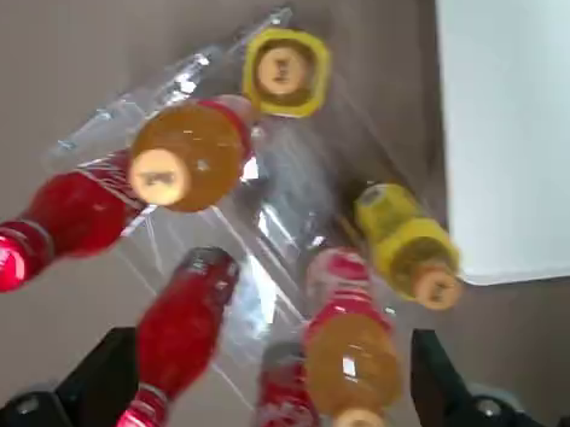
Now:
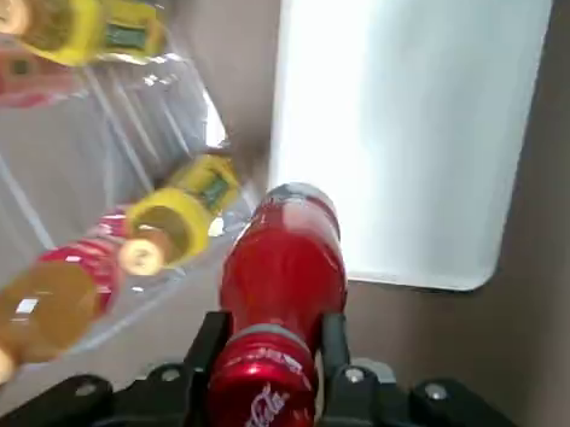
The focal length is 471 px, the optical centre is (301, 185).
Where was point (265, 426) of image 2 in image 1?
out of view
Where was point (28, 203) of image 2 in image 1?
hidden
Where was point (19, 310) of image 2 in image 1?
[345, 370]
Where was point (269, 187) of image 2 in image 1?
[449, 205]
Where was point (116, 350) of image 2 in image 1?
hidden
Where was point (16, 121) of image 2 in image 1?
hidden
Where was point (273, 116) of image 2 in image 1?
[443, 133]
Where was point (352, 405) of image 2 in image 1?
on the gripper
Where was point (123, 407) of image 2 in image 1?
on the gripper
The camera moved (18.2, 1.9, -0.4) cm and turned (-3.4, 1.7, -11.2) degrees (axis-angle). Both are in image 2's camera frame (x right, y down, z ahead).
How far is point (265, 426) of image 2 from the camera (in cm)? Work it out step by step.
Same point in image 1: out of view, so can't triangulate
Depth ≈ 11.3 cm
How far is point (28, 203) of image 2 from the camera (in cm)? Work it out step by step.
Same point in image 1: hidden, so can't triangulate
Depth ≈ 56.1 cm
